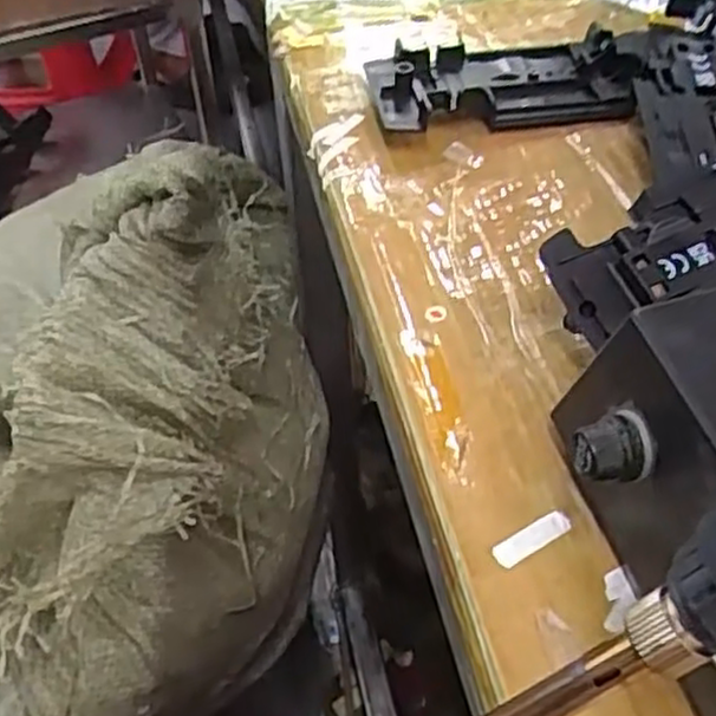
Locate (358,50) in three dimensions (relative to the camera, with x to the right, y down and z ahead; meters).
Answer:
(0.000, -0.124, 0.352)

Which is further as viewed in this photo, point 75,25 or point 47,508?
point 75,25

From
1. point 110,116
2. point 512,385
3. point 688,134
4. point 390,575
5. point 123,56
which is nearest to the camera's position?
point 512,385

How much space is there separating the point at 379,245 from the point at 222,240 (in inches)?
11.58

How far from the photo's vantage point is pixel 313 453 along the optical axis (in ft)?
1.852

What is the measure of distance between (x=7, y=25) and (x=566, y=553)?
940 mm

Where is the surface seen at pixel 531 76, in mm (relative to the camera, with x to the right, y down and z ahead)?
(64, -103, 320)

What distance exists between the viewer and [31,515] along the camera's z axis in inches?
16.58

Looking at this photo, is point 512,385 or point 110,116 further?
point 110,116

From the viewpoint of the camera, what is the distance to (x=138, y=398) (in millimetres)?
442

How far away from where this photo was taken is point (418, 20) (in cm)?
36.3

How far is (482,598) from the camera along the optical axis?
201 millimetres

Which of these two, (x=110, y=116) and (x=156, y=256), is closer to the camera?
(x=156, y=256)

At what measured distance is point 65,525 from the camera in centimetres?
43.5

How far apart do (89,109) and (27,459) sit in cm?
109.8

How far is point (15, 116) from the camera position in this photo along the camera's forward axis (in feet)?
4.594

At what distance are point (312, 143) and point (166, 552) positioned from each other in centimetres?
26.6

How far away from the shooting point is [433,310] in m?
0.259

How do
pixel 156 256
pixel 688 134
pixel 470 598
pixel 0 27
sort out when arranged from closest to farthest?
1. pixel 470 598
2. pixel 688 134
3. pixel 156 256
4. pixel 0 27

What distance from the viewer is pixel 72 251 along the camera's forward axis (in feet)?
1.682

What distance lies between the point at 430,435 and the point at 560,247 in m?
0.063

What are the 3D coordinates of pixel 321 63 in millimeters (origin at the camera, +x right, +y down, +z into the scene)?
(-14, -118, 350)

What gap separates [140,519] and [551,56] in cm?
28.3
